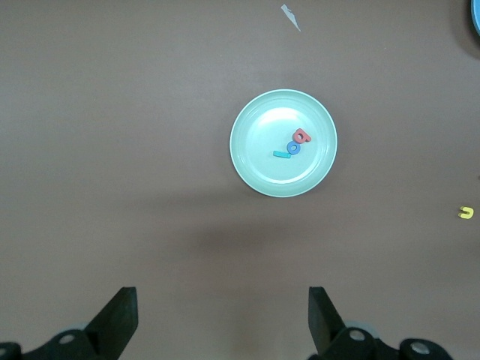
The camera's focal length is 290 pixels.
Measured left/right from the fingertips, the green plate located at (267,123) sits 6cm to the right.
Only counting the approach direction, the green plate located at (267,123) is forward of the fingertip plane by 40cm.
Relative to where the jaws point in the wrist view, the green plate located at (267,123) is 14cm up.
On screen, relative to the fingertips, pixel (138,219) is higher.
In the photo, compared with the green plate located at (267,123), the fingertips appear lower.
